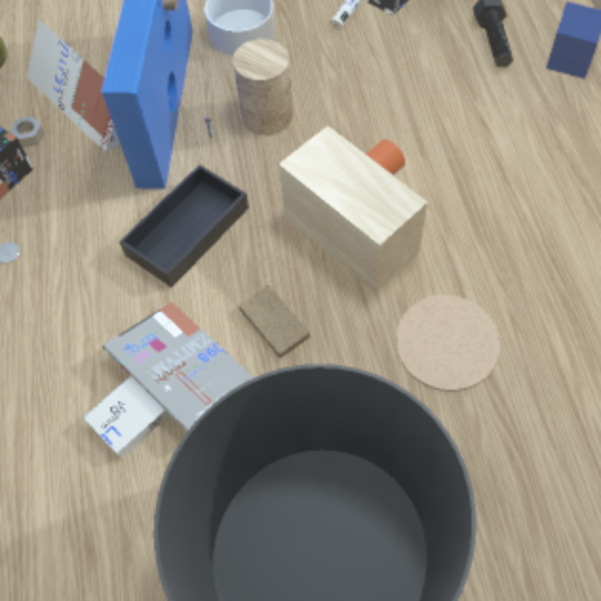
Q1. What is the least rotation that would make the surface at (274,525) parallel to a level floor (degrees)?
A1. 0 deg.

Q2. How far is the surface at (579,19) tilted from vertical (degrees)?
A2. 90 deg.

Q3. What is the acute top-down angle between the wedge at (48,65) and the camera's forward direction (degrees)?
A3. 39 deg.

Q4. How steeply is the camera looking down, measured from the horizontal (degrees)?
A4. 62 deg.

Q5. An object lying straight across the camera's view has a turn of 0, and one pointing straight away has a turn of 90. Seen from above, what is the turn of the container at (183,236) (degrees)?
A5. 52 deg.

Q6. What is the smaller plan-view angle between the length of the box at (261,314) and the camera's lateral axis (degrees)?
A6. 53 deg.

